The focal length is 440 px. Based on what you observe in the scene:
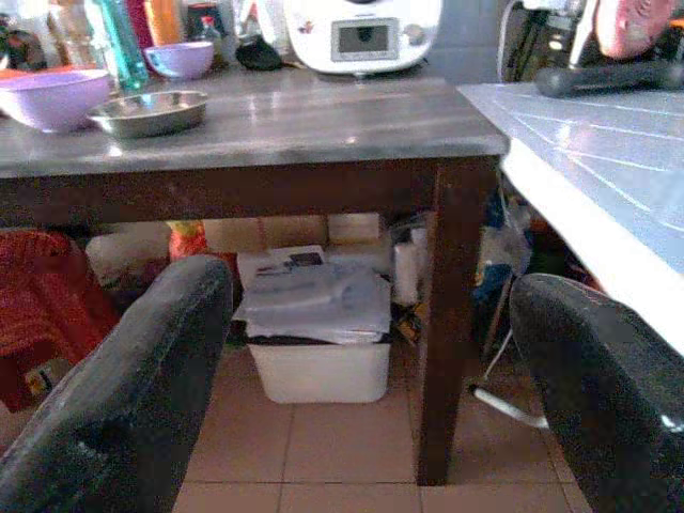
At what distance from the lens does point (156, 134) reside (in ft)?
1.625

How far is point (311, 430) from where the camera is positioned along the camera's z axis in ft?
3.125

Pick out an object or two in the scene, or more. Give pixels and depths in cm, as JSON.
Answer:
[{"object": "white bin", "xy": [320, 370], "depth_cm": 95.3}]

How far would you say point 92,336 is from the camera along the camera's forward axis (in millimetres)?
790

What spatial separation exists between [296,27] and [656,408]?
0.810 meters

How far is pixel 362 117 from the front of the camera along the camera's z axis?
535 millimetres

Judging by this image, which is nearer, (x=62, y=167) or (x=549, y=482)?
(x=62, y=167)

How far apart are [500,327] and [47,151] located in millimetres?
880

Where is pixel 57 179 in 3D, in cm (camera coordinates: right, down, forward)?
(-30.2, -8.1, 45.1)

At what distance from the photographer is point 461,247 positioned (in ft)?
1.666

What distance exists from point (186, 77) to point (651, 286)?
833 mm

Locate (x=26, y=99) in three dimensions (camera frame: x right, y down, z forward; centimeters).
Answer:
(-36.6, -18.0, 49.3)

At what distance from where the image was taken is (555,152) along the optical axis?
0.405m

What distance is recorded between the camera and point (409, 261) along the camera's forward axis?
3.215 feet

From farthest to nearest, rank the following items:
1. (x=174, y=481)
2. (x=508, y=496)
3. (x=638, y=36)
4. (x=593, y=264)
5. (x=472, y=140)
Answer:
(x=508, y=496) > (x=638, y=36) > (x=472, y=140) > (x=593, y=264) > (x=174, y=481)

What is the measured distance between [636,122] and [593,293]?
19.74 inches

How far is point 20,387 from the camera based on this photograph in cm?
96.7

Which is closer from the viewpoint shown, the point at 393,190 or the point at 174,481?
the point at 174,481
